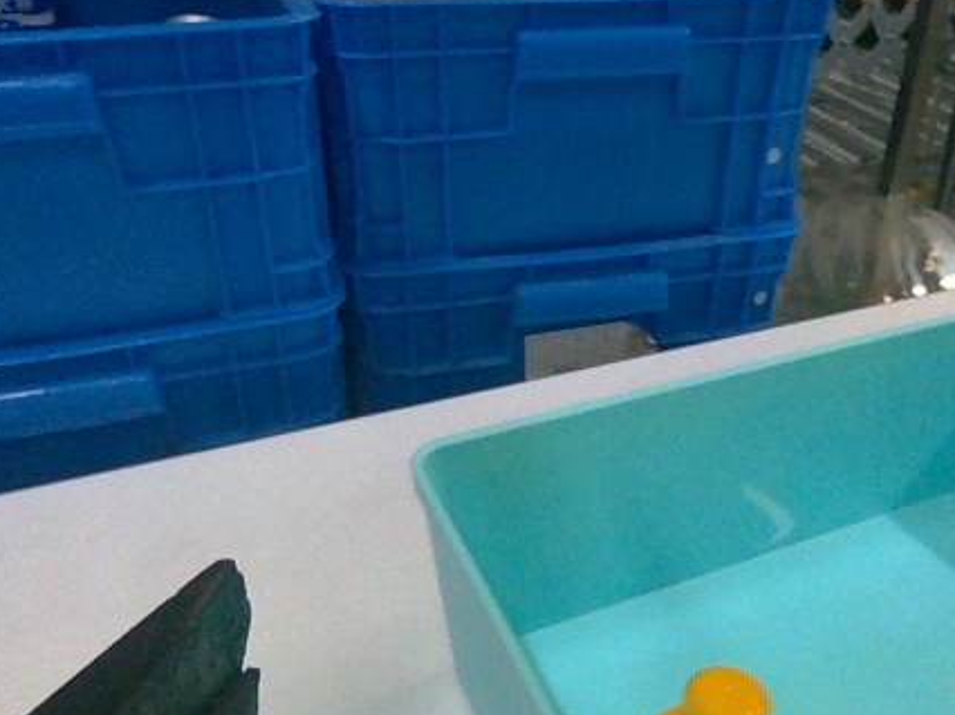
Input: How far is the shallow light turquoise plastic box laterally from where the fingertips are? A rough figure will do.
Output: My estimate is 11 cm to the right.
Input: my fingertips and the crate located at [108, 175], less than 90 cm apart?
Output: yep
Input: Estimate how far from the lens the shallow light turquoise plastic box is. A rough figure will do.
Output: 40 cm from the camera.
